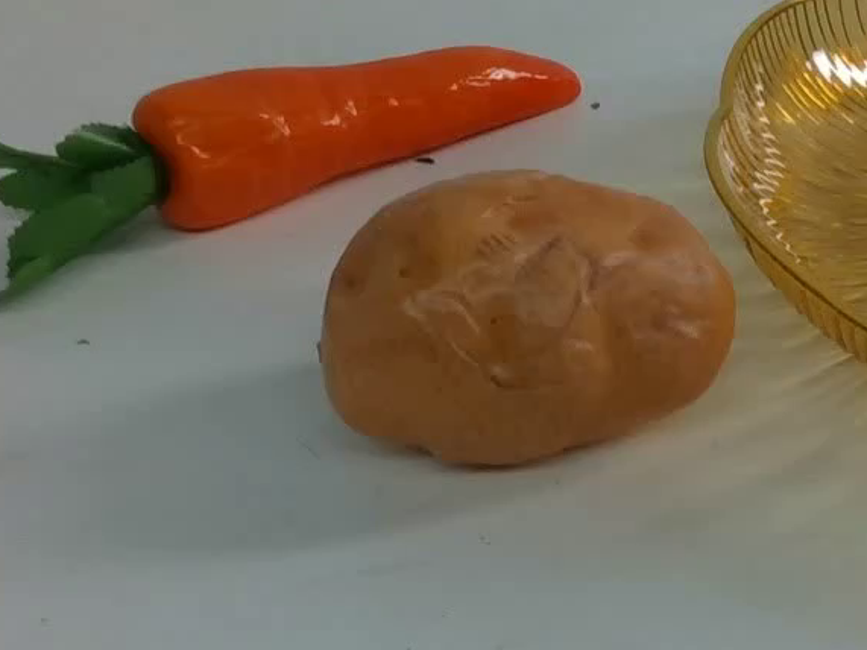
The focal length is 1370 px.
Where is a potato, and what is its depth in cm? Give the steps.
Location: (527, 316)
Endpoints: (322, 318), (735, 318)
Size in the image = 735 - 322 = 413 px
Actual size ≈ 9.1 cm
Distance = focal length × actual size / size in the image = 1370 × 9.1 / 413 = 30.2 cm
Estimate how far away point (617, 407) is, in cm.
30.3
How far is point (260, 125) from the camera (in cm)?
38.9
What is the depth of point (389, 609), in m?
0.292
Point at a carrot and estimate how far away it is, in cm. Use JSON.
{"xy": [345, 122], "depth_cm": 40.5}
